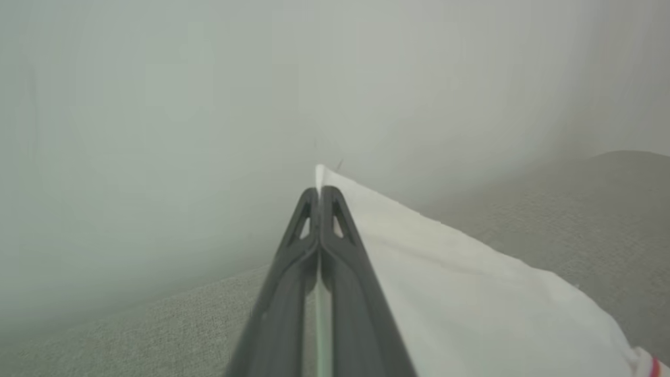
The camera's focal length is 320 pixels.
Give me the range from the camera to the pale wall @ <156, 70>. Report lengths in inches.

Looking through the camera, the pale wall @ <156, 70> is about 10.1 in away.

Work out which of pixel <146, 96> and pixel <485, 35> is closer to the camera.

Of pixel <146, 96> and pixel <485, 35>, nearest the camera position is pixel <146, 96>.

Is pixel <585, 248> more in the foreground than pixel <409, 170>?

Yes

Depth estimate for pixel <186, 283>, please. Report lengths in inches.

Pixel <186, 283> lies at roughly 14.1 in from the camera.

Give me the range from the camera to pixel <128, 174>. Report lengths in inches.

Relative to the camera, pixel <128, 174> sits at a depth of 11.0 in.

